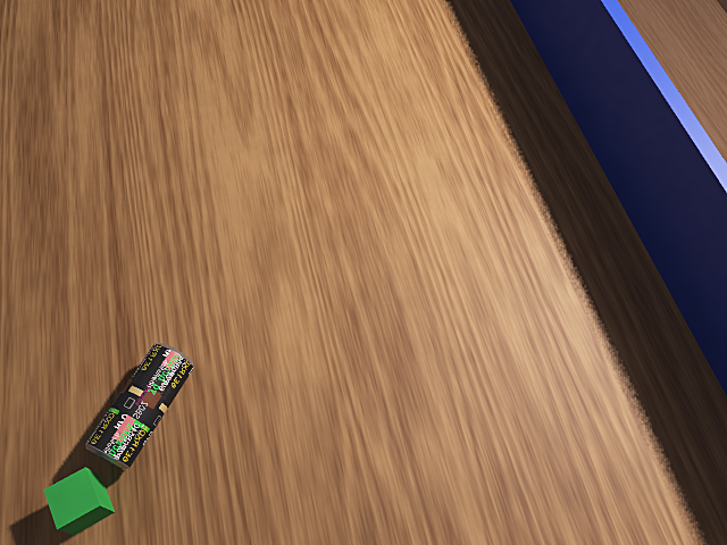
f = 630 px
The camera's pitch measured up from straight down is 29°.
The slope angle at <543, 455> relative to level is 0°.
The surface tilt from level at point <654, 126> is 90°.
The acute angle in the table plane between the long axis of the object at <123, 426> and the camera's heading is 25°.
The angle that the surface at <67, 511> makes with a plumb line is 90°.
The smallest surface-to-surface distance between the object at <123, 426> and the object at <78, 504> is 15 mm.
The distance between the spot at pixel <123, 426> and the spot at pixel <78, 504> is 84 mm.
